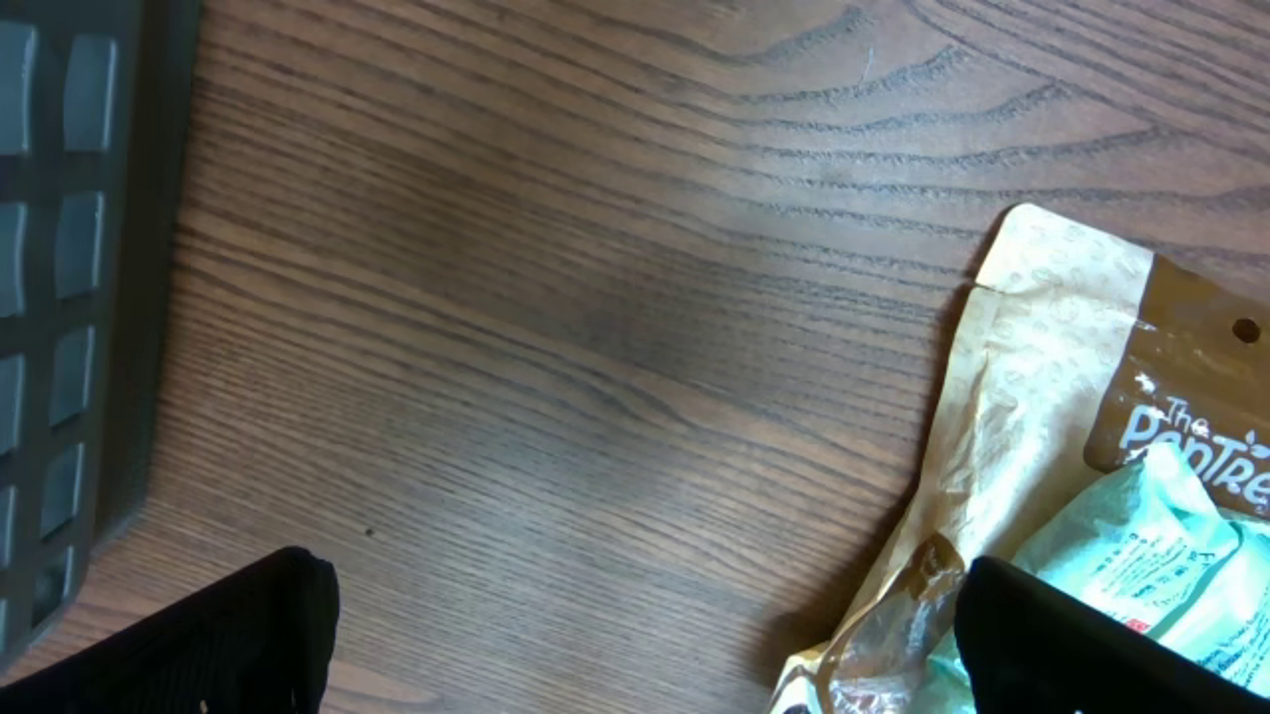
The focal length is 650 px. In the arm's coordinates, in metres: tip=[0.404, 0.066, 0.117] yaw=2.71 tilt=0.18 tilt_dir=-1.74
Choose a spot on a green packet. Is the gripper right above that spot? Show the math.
Green packet: at (1157, 556)
Where the gripper would land: (652, 356)
Gap right in the picture ~ 0.127 m
Gap up in the picture ~ -0.030 m
Picture right, in the arm's axes = (cos(yaw), sin(yaw)) = (cos(2.71), sin(2.71)) = (-0.908, 0.418)
Picture up, in the arm's axes = (-sin(yaw), cos(yaw)) = (-0.418, -0.908)
Move = gap right * picture right + gap up * picture up = 0.127 * (-0.908, 0.418) + (-0.030) * (-0.418, -0.908) = (-0.103, 0.080) m
Target = tip + move = (0.404, 0.066) + (-0.103, 0.080) = (0.301, 0.146) m
Length of the move = sqrt((-0.103)**2 + 0.080**2) = 0.130 m
Lined up (within 0.02 m)? 0.130 >= 0.02, so no
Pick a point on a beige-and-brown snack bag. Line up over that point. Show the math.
Beige-and-brown snack bag: at (1108, 359)
Where the gripper would land: (652, 356)
Gap right in the picture ~ 0.134 m
Gap up in the picture ~ 0.008 m
Picture right, in the arm's axes = (cos(yaw), sin(yaw)) = (cos(2.71), sin(2.71)) = (-0.908, 0.418)
Picture up, in the arm's axes = (-sin(yaw), cos(yaw)) = (-0.418, -0.908)
Move = gap right * picture right + gap up * picture up = 0.134 * (-0.908, 0.418) + 0.008 * (-0.418, -0.908) = (-0.125, 0.049) m
Target = tip + move = (0.404, 0.066) + (-0.125, 0.049) = (0.279, 0.115) m
Length of the move = sqrt((-0.125)**2 + 0.049**2) = 0.134 m
Lined up before moving (within 0.02 m)? 0.134 >= 0.02, so no
